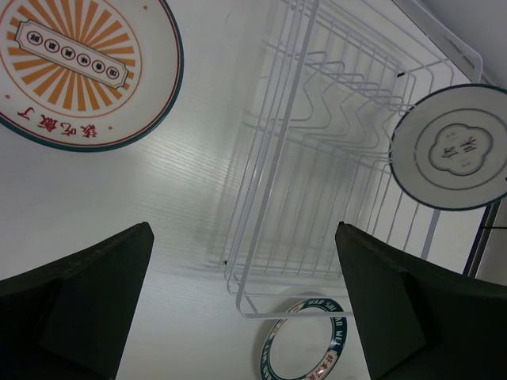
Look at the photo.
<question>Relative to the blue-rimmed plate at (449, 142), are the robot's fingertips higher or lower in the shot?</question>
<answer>lower</answer>
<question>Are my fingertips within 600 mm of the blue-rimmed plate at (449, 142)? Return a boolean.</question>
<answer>true</answer>
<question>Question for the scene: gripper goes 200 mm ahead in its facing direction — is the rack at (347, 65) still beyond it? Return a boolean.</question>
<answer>true</answer>
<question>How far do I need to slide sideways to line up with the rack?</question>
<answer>150 mm to the right</answer>
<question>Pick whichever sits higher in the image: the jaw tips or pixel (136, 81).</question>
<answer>pixel (136, 81)</answer>
